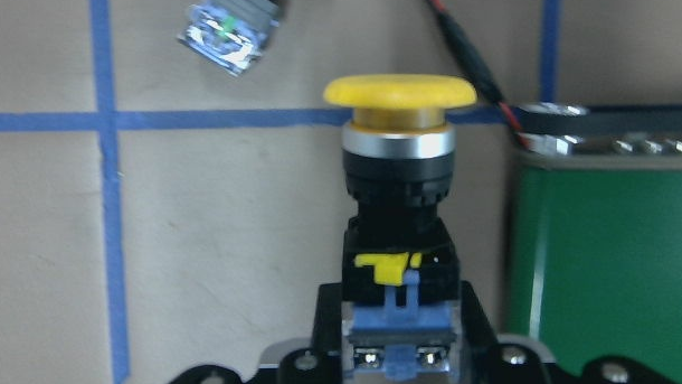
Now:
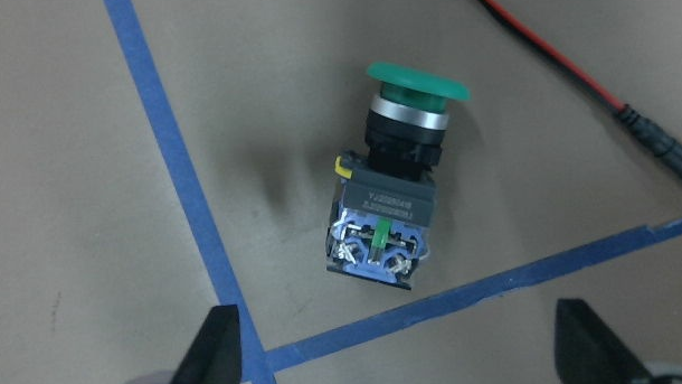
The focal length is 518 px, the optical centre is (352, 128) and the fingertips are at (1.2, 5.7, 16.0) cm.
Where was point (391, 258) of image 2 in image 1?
[228, 49]
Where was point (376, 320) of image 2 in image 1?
[209, 114]
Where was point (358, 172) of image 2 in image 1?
out of view
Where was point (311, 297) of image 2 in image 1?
[165, 78]
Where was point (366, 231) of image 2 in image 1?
[215, 21]
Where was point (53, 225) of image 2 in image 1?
out of view
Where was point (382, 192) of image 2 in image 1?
out of view
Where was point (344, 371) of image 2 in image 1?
[173, 146]
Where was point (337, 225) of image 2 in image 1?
[192, 7]
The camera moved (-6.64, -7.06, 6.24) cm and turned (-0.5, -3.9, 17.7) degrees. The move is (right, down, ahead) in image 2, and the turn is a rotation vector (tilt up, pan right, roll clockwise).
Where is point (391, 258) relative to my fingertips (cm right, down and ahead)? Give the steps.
Same point in image 1: (228, 49)
Lens distortion: small
With the camera's turn undone = (228, 49) rotated by (0.5, 3.9, -17.7) degrees = (246, 81)
Shift in y = 81 − 258 = -177 px
Pixels from centre = 81 − 128 = -47 px
Depth = (focal length × move down − pixels from centre × move ahead) / shift = (518 × (-7.06) − (-47) × 6.24) / (-177) = (-3657.08 − (-293.28)) / (-177) = -3363.8 / (-177) = 19.0 cm
Right of the camera = (x − centre x) × depth / focal length = (391 − 352) × 19.0 / 518 = 1.4 cm
Down from the camera = (y − centre y) × depth / focal length = (258 − 128) × 19.0 / 518 = 4.8 cm
Offset = (right, down, depth) − fingertips = (1.4, 4.8, 19.0) − (1.2, 5.7, 16.0) = (0.2, -0.9, 3.0) cm
Is that point where the fingertips would close? no
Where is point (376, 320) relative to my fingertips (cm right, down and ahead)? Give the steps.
Same point in image 1: (209, 114)
Lens distortion: small
With the camera's turn undone = (209, 114) rotated by (0.5, 3.9, -17.7) degrees = (248, 148)
Shift in y = 148 − 320 = -172 px
Pixels from centre = 148 − 128 = 20 px
Depth = (focal length × move down − pixels from centre × move ahead) / shift = (518 × (-7.06) − 20 × 6.24) / (-172) = (-3657.08 − 124.8) / (-172) = -3781.88 / (-172) = 22.0 cm
Right of the camera = (x − centre x) × depth / focal length = (376 − 352) × 22.0 / 518 = 1.0 cm
Down from the camera = (y − centre y) × depth / focal length = (320 − 128) × 22.0 / 518 = 8.2 cm
Offset = (right, down, depth) − fingertips = (1.0, 8.2, 22.0) − (1.2, 5.7, 16.0) = (-0.2, 2.5, 6.0) cm
Is that point where the fingertips would close? no
